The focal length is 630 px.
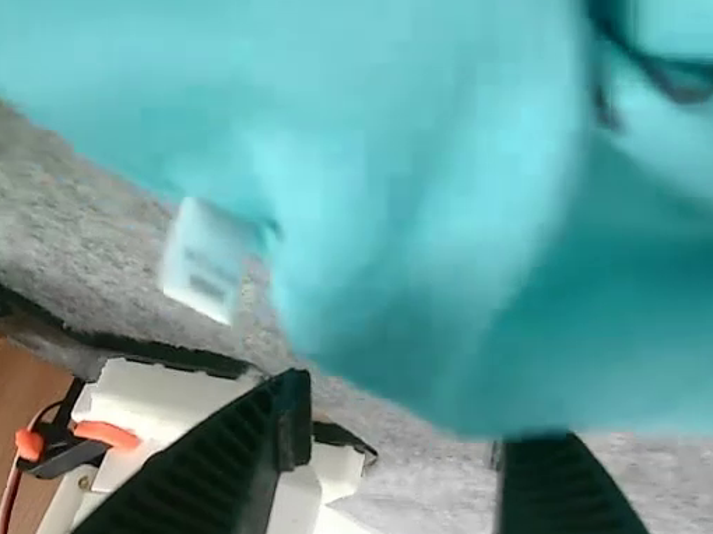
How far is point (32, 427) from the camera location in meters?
0.252

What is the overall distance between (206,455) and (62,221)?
7.9 cm

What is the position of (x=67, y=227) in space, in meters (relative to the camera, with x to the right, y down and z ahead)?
(-0.069, -0.010, 0.152)

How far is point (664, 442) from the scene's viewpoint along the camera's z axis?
6.74 inches

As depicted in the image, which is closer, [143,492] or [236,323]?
[143,492]

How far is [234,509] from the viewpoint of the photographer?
0.091m

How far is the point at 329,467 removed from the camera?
232 mm

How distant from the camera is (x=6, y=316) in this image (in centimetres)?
20.3

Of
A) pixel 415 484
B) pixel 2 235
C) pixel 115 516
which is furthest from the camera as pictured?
pixel 415 484

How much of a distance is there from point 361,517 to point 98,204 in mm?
255

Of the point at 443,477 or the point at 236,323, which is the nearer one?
the point at 236,323

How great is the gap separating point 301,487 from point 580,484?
139 mm

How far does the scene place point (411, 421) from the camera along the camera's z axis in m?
0.202

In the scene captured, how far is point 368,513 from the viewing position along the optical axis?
32.8cm

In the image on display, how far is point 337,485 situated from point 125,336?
0.308 ft

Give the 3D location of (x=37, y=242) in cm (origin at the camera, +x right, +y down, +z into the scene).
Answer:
(-8.2, -0.6, 16.2)

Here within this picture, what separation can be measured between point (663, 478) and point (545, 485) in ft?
0.400

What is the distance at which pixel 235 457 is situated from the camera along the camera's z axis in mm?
102

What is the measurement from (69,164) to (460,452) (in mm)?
152

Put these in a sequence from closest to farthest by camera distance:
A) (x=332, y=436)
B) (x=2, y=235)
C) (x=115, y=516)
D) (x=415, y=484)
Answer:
1. (x=115, y=516)
2. (x=2, y=235)
3. (x=332, y=436)
4. (x=415, y=484)

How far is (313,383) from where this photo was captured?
0.195 metres

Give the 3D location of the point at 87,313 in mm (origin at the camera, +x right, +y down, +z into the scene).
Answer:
(-83, 14, 195)
